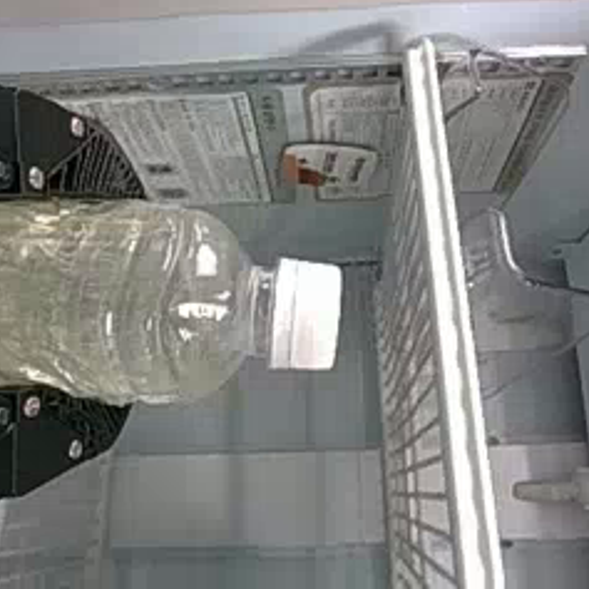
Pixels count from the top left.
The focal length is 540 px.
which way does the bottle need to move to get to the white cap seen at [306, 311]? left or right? right
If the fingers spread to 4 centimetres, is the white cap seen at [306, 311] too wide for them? no
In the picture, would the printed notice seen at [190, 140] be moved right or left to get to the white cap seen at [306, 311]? right
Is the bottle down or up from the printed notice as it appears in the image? down
